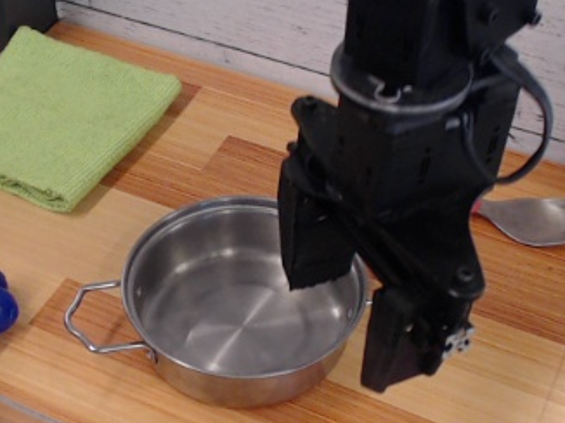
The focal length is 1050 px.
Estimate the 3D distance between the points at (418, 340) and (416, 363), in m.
0.029
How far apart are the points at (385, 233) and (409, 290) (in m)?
0.019
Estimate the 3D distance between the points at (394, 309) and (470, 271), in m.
0.026
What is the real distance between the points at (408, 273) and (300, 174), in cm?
5.5
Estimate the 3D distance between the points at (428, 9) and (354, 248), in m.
0.138
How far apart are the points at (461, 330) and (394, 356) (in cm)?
2.6
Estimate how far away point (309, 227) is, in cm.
37.5
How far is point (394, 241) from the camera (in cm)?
31.6
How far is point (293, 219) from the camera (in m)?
0.370
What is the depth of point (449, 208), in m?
0.323
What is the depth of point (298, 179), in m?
0.360
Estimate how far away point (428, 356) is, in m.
0.354
